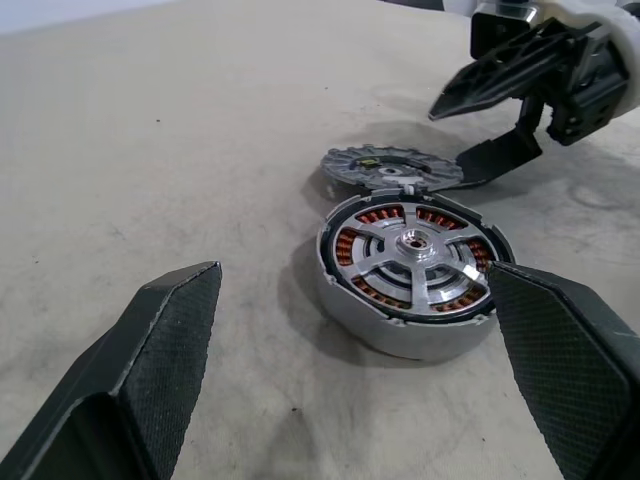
Tell me: the lid seen at 385,167 or the motor housing seen at 400,336, which is nearer the camera?

motor housing

Tell me: point 64,246 or point 28,410, which is nearer the camera?

point 28,410

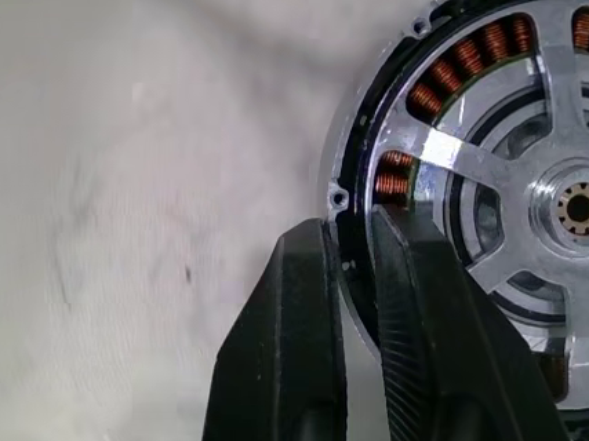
Tell me: point 112,90 or the round copper-wound motor housing seen at 530,193, which is nearer the camera?

round copper-wound motor housing seen at 530,193

Tell me: point 450,319 or the silver spoked rotor seen at 585,207, which is nearer the camera?

point 450,319

